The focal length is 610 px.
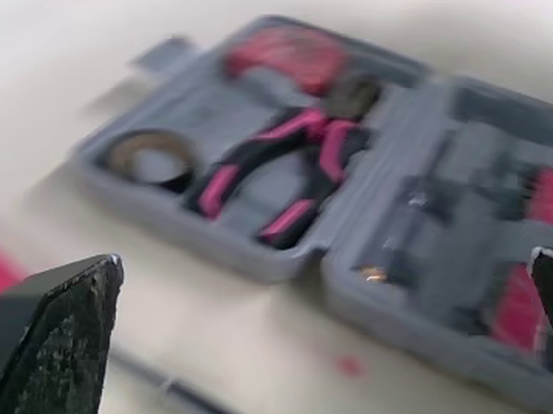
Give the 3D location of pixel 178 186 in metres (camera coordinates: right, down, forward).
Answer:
(-0.041, -0.009, 0.257)

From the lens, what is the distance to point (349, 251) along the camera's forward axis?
0.778 feet

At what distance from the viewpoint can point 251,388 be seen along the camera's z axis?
206 millimetres

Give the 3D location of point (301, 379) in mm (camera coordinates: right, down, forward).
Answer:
(9, 60, 210)

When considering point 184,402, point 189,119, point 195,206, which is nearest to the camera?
point 184,402

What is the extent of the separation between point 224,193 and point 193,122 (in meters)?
0.06

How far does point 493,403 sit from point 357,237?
0.08 metres

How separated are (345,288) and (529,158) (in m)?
0.15

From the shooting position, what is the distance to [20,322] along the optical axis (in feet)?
0.23

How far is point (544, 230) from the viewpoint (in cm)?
26.1

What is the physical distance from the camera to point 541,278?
10.1 centimetres

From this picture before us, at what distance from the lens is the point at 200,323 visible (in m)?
0.22

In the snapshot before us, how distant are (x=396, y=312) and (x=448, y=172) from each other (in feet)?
0.33

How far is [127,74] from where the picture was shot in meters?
0.34

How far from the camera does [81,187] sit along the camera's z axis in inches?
10.47

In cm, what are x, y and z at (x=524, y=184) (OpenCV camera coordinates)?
(12.0, -1.1, 29.3)

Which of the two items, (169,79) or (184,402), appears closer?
(184,402)

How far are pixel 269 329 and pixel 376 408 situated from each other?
0.05m

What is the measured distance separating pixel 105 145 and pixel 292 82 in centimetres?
11.2

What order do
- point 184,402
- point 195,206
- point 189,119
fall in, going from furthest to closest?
point 189,119
point 195,206
point 184,402

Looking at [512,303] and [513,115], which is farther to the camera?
[513,115]

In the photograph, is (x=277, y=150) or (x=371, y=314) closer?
(x=371, y=314)

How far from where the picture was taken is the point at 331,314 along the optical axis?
23.1cm
